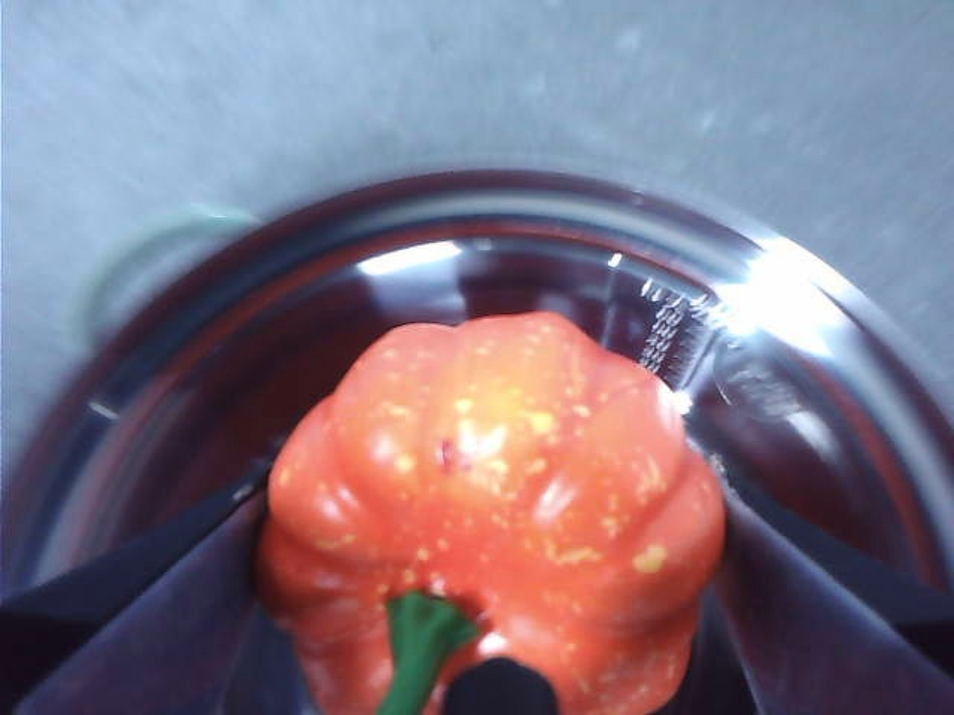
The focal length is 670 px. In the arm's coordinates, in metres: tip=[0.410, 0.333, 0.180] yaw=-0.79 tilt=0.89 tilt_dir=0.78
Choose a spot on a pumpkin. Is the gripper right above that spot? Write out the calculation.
Pumpkin: at (500, 505)
Where the gripper would land: (488, 485)
Offset right in the picture: about 0.001 m
Offset up in the picture: about -0.016 m
Picture right, in the arm's axes = (cos(yaw), sin(yaw)) = (cos(-0.79), sin(-0.79)) = (0.704, -0.710)
Picture up, in the arm's axes = (-sin(yaw), cos(yaw)) = (0.710, 0.704)
Move = offset right * picture right + offset up * picture up = 0.001 * (0.704, -0.710) + (-0.016) * (0.710, 0.704) = (-0.011, -0.012) m
Target = tip + move = (0.410, 0.333) + (-0.011, -0.012) = (0.399, 0.321) m
Length of the move = sqrt((-0.011)^2 + (-0.012)^2) = 0.016 m
Lined up (within 0.02 m)? 0.016 < 0.02, so yes
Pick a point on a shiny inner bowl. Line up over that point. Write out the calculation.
Shiny inner bowl: at (805, 402)
Where the gripper would land: (488, 485)
Offset right in the picture: about 0.088 m
Offset up in the picture: about 0.037 m
Picture right, in the arm's axes = (cos(yaw), sin(yaw)) = (cos(-0.79), sin(-0.79)) = (0.704, -0.710)
Picture up, in the arm's axes = (-sin(yaw), cos(yaw)) = (0.710, 0.704)
Move = offset right * picture right + offset up * picture up = 0.088 * (0.704, -0.710) + 0.037 * (0.710, 0.704) = (0.088, -0.036) m
Target = tip + move = (0.410, 0.333) + (0.088, -0.036) = (0.498, 0.297) m
Length of the move = sqrt(0.088^2 + (-0.036)^2) = 0.095 m
Already lined up (within 0.02 m)? 0.095 >= 0.02, so no
